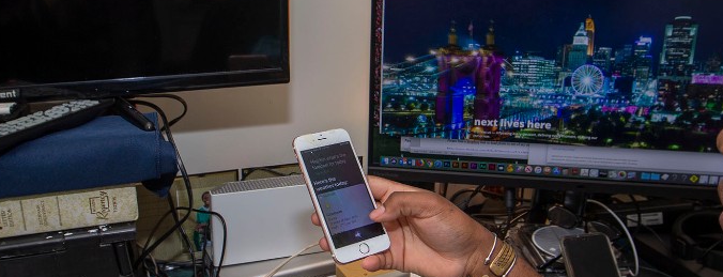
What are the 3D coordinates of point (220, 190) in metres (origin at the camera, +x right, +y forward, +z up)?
(-0.22, 0.92, -0.08)

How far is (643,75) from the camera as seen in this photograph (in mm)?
937

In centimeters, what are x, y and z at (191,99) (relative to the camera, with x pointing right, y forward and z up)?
(-30, 102, 7)

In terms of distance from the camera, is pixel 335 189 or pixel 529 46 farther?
pixel 529 46

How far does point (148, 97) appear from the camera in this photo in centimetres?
100

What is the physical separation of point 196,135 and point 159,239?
0.19 meters

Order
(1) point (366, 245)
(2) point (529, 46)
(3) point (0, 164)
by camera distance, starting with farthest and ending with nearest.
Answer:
(2) point (529, 46)
(1) point (366, 245)
(3) point (0, 164)

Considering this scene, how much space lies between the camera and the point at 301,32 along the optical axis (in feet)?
3.43

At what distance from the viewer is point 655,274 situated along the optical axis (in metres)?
1.01

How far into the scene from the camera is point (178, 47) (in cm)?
85

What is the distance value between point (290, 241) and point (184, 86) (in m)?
0.29

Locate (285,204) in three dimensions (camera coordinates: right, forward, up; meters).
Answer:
(-0.12, 0.93, -0.10)

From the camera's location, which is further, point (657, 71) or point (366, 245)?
point (657, 71)

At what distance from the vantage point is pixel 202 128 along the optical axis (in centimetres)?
104

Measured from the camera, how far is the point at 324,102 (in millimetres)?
1106

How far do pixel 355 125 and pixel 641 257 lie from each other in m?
0.55

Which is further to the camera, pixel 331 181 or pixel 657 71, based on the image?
pixel 657 71

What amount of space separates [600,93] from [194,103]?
0.67m

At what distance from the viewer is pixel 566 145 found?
3.20 feet

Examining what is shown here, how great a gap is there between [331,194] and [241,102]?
0.35 meters

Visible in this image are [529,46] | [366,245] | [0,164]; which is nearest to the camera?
[0,164]

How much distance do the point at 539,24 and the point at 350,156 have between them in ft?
1.20

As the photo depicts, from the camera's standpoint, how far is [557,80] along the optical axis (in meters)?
0.94
